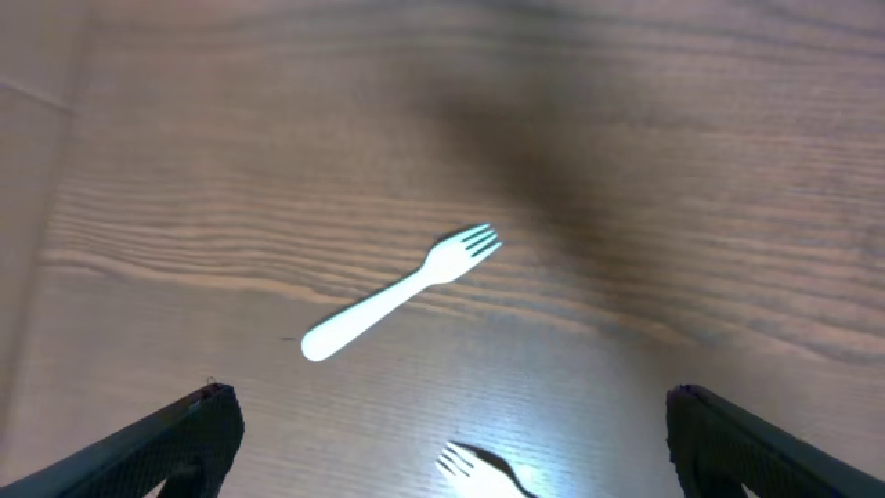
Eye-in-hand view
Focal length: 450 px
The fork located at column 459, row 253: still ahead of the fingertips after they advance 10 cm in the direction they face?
Yes.
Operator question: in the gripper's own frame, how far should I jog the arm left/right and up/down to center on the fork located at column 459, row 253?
1.0 cm to the right / 6.9 cm down.
